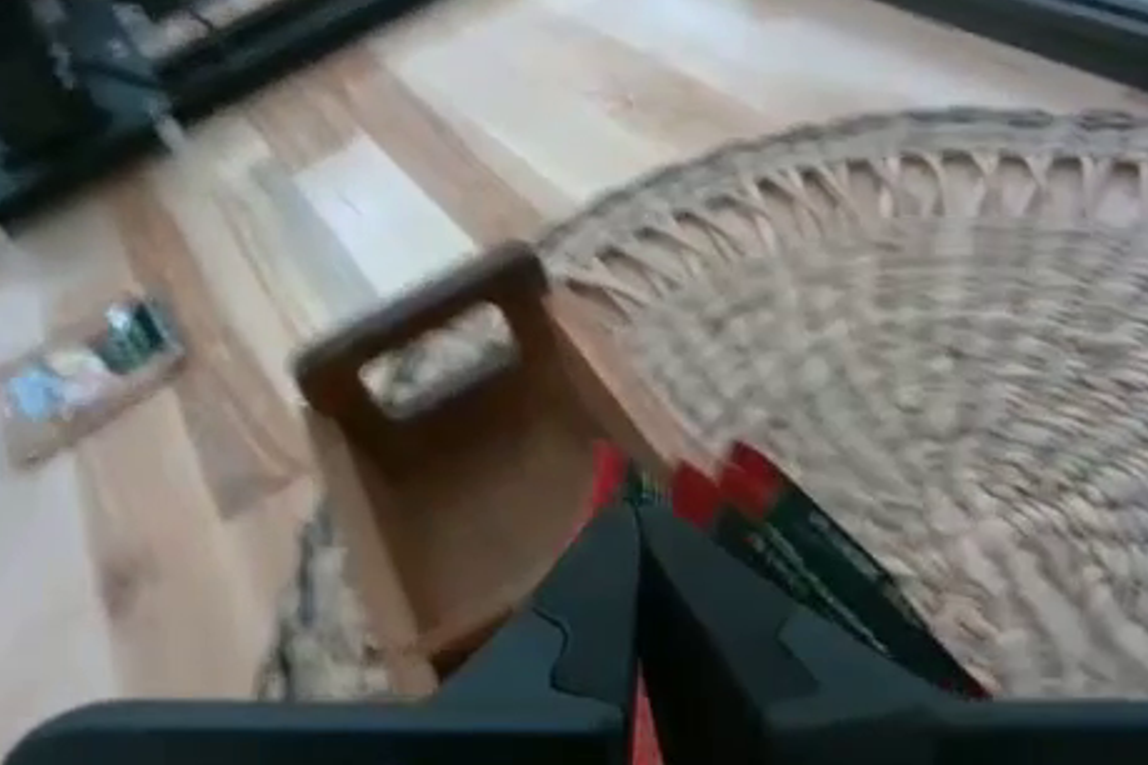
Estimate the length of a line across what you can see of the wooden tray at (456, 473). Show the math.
Actual size ≈ 7.6 cm
Opposite edges: (346, 538), (599, 342)
Apparent size = √((599 − 346)² + (538 − 342)²) = 320 px
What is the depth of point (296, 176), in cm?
40.0
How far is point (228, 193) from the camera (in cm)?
40.5
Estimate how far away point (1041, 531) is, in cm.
19.5
